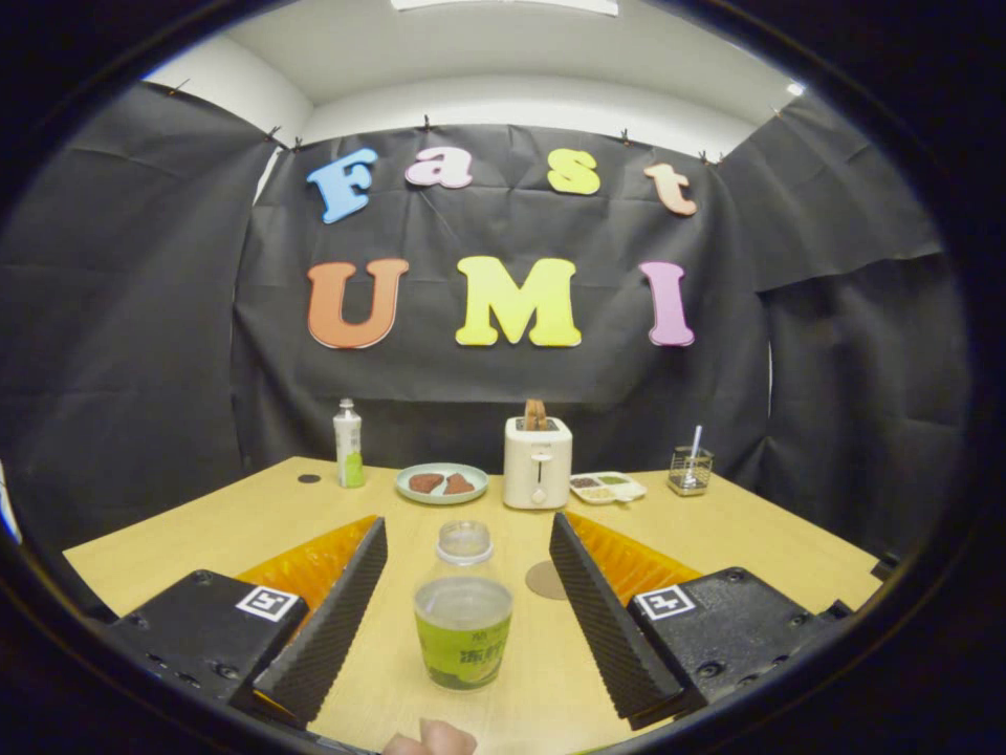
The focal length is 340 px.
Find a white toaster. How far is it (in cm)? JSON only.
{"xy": [536, 470], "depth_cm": 55.4}
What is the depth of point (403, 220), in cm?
85.5
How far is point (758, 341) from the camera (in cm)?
81.2
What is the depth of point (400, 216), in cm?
85.3
